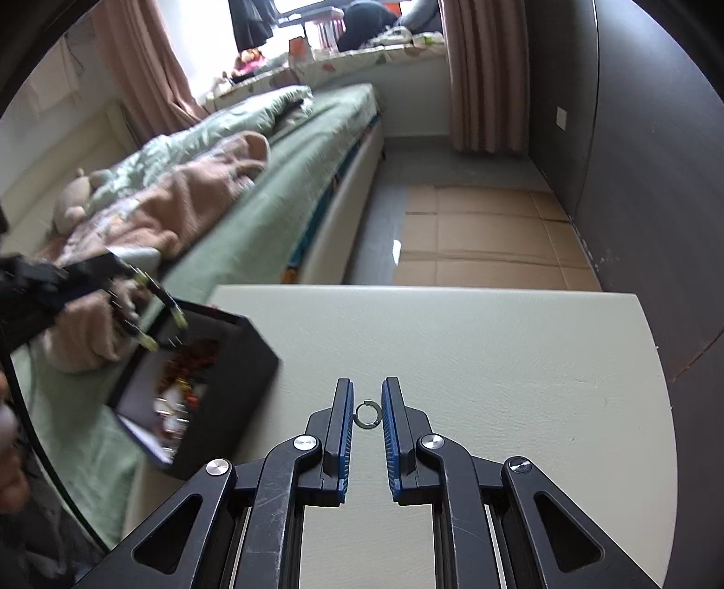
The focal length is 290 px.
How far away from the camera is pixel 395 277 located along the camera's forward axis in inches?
34.29

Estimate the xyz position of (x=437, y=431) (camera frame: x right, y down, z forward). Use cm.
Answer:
(4.8, 8.5, 16.1)

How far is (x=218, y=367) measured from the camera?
0.154m

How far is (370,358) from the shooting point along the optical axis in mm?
206

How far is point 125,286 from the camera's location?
26.8 cm

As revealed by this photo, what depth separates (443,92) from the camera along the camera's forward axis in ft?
3.942

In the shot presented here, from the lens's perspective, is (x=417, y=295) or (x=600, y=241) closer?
(x=417, y=295)

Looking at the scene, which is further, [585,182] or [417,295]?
[585,182]

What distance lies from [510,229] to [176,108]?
201.8 cm

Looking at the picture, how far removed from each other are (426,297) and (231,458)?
0.198m

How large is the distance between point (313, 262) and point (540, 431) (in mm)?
512

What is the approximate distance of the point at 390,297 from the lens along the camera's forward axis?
23.9cm

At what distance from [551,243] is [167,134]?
2.311m

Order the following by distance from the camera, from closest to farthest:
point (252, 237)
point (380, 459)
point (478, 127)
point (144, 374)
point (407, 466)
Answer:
point (407, 466) → point (380, 459) → point (144, 374) → point (252, 237) → point (478, 127)

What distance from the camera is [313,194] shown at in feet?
1.870

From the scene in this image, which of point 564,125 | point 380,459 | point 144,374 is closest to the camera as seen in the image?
point 380,459

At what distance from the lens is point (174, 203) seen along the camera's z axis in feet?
1.240

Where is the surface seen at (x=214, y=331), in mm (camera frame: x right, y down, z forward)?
(-116, 28, 204)

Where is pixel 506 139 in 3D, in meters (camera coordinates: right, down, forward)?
(0.759, -0.838, 1.224)

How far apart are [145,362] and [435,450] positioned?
0.237m

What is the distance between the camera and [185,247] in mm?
370

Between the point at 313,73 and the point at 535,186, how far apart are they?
1283 millimetres
